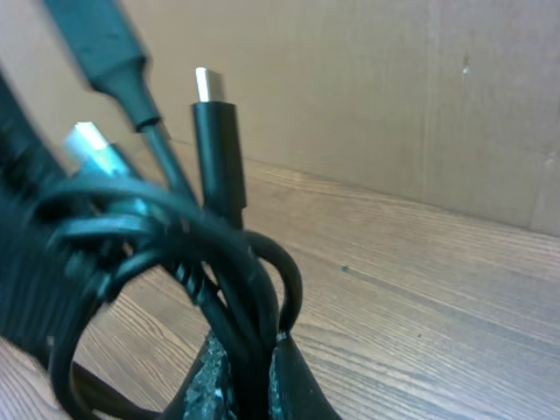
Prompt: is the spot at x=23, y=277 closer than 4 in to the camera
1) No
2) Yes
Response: 2

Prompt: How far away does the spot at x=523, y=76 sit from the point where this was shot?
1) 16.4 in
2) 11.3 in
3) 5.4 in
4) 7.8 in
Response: 1

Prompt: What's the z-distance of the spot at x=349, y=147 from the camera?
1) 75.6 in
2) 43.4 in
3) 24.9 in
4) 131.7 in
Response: 3

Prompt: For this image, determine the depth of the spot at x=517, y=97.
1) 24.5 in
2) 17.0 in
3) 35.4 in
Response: 2

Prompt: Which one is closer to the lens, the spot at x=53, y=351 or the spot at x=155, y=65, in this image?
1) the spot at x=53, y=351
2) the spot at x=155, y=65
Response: 1

